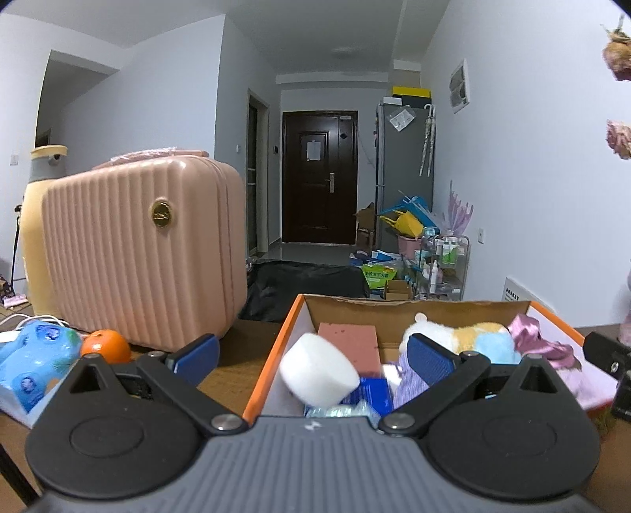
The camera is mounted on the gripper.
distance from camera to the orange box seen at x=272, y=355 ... 0.23 m
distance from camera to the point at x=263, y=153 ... 3.77 m
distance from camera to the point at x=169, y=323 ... 0.30 m
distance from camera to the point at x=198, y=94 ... 2.24 m
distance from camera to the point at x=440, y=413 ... 0.06 m
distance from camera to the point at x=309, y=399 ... 0.20 m
